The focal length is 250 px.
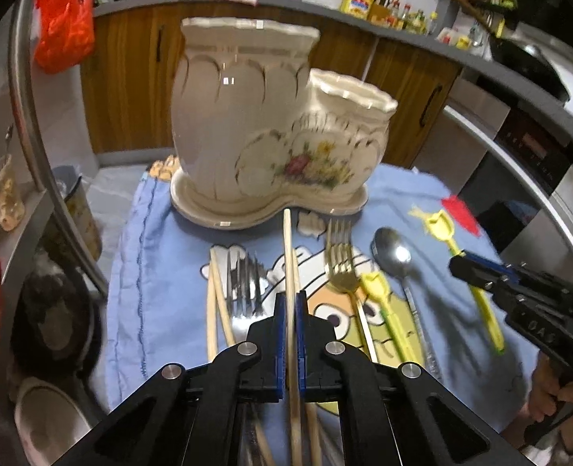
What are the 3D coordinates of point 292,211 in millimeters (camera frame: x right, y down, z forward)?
(6, -20, 225)

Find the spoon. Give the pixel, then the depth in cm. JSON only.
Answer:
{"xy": [395, 256], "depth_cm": 20.8}

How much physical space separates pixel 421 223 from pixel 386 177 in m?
0.08

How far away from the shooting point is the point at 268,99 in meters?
0.12

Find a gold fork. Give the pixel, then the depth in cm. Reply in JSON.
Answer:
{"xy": [342, 256], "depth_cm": 20.1}

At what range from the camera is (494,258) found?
0.26m

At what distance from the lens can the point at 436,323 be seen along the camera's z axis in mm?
173

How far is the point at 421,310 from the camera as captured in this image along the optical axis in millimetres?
180

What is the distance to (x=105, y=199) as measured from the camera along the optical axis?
819 mm

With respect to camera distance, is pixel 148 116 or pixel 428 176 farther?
pixel 148 116

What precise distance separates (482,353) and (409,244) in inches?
5.55

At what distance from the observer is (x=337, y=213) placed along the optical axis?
0.21 meters

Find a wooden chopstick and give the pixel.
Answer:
(289, 256)

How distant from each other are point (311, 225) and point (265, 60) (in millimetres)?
147

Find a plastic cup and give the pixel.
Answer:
(2, 201)

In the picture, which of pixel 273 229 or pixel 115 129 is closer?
pixel 273 229

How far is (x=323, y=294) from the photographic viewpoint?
17.5cm

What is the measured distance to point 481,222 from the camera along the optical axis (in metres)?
0.46

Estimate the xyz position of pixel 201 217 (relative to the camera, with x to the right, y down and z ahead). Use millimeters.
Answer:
(-61, -11, 169)

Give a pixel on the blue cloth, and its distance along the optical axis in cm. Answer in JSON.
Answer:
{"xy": [165, 264], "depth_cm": 16.0}

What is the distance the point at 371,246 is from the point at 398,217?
0.220 ft

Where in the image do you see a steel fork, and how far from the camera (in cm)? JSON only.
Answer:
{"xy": [244, 280], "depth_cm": 16.8}
